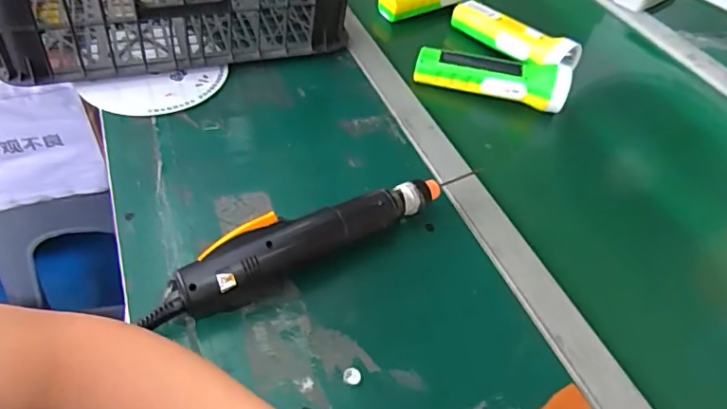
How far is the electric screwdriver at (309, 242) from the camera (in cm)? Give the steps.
Edges: (140, 326), (431, 180)
Actual size parallel to the image plane ≈ 26.8 cm
Size in the image = sqrt((431 - 140)^2 + (326 - 180)^2) = 326 px
Focal length ≈ 530 px
Distance = focal length * actual size / size in the image = 530 * 26.8 / 326 = 43.6 cm
